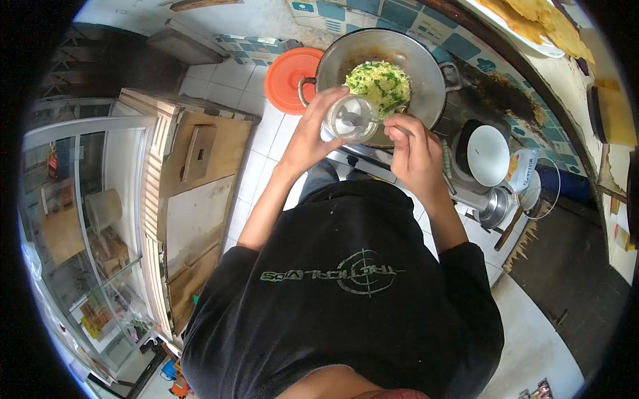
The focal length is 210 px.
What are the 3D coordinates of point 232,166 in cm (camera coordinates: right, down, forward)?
(-60.9, -20.1, 115.0)

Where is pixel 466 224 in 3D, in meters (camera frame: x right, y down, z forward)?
(1.198, 0.224, 1.515)

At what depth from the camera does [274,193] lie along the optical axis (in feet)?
1.14

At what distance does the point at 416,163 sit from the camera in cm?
20.9

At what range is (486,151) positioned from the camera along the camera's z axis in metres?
0.56

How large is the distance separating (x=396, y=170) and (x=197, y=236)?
1.21 m

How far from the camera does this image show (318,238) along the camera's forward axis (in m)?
0.31

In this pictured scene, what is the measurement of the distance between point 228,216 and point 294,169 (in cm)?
127.3

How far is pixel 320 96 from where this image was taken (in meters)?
0.28

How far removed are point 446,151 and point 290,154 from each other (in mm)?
510

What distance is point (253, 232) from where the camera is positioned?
1.174 ft

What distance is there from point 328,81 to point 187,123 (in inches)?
22.13

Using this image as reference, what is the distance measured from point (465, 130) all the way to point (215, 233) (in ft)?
5.09

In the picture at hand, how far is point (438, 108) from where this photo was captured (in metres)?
0.48

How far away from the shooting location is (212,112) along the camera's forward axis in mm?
741

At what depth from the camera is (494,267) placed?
4.531 feet

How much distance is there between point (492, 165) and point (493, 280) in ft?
4.95

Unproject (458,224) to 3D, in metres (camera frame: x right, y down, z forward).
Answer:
(0.217, 0.044, 0.300)
